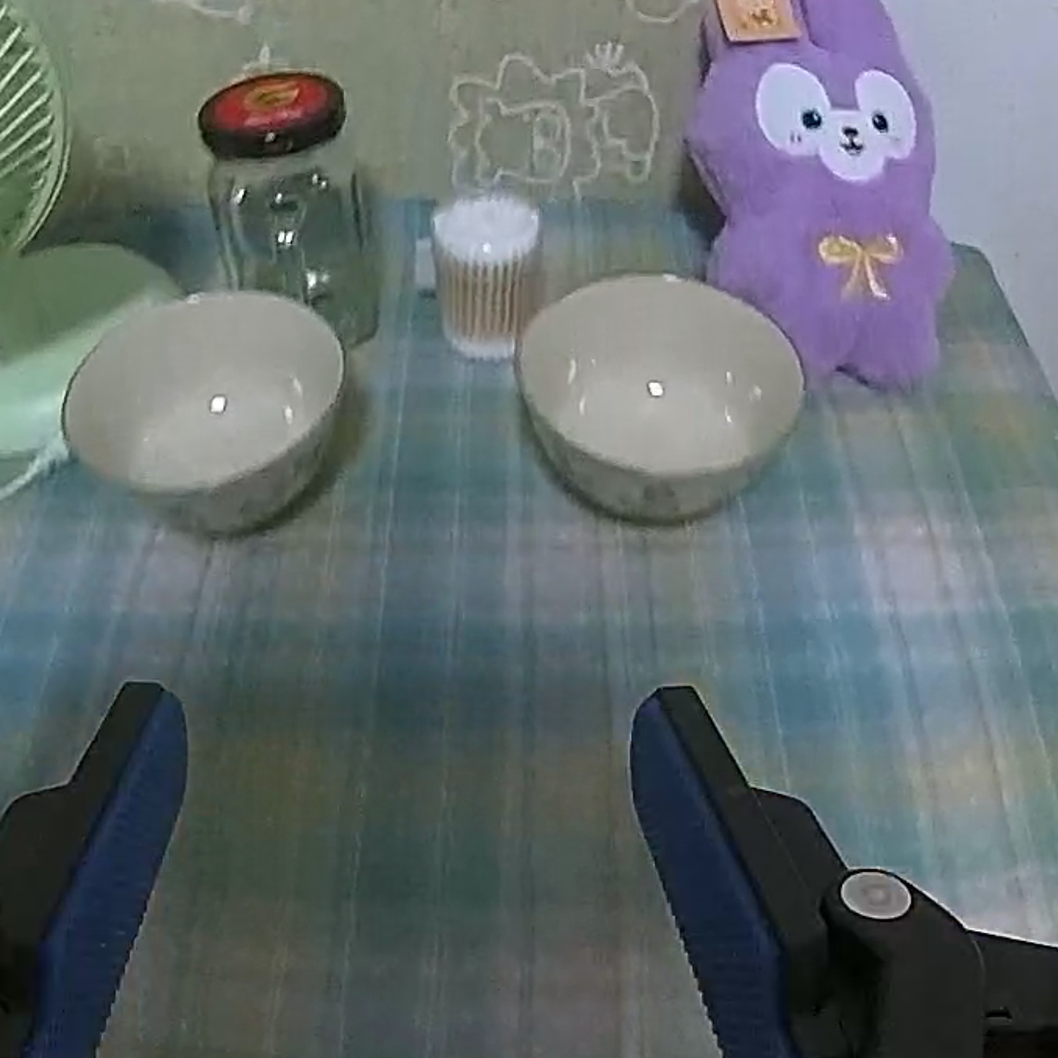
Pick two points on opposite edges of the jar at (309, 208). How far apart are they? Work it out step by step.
Real size ≈ 7.2 cm
Endpoints: (216, 227), (362, 198)
Size in pixels = √((362 - 216)² + (227 - 198)²) = 149 px
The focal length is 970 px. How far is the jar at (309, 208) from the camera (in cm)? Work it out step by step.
Depth = focal length × real size / size in pixels = 970 × 7.2 / 149 = 46.9 cm
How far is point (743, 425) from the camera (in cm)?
41.4
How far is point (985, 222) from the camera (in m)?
0.555
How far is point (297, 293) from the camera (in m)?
0.471
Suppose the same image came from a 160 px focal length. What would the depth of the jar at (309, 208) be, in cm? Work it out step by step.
Depth = focal length × real size / size in pixels = 160 × 7.2 / 149 = 7.7 cm
